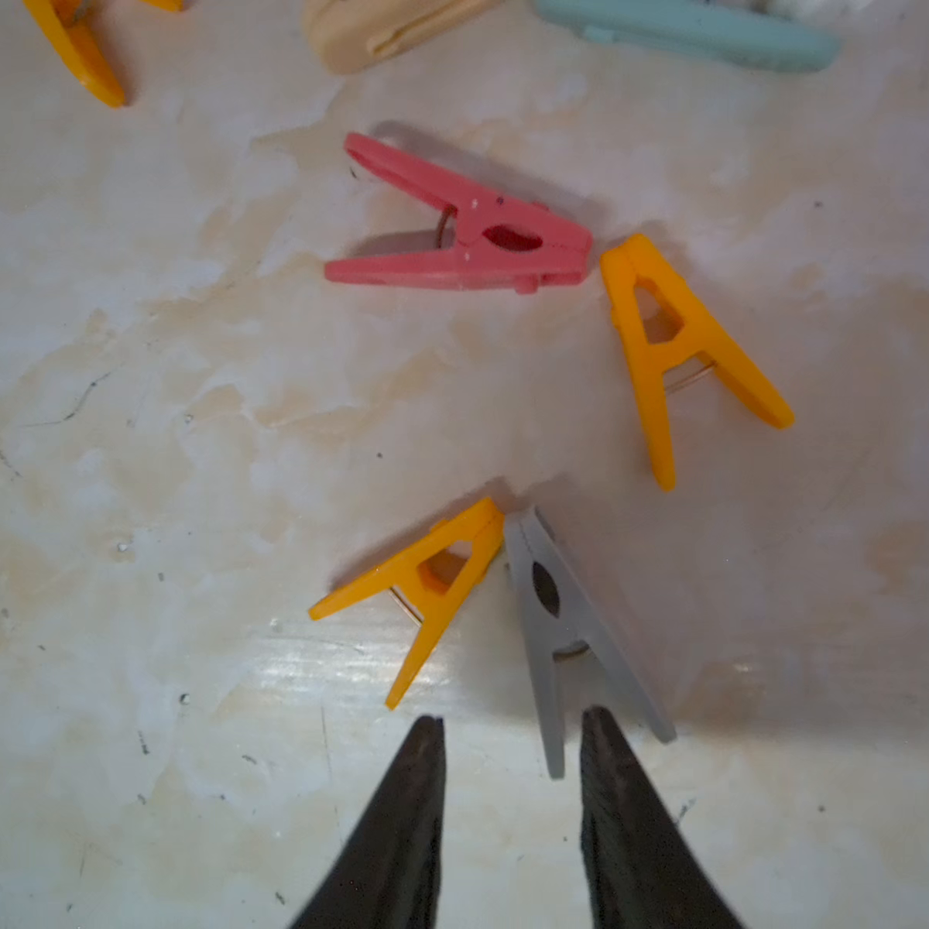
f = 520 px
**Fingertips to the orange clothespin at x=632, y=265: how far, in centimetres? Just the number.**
9.3

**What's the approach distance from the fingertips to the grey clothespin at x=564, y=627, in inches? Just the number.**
1.2

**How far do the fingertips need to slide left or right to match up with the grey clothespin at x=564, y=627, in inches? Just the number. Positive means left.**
-0.4

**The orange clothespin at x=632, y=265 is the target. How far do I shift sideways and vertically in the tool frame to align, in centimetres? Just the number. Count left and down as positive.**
(-2.3, -7.2)

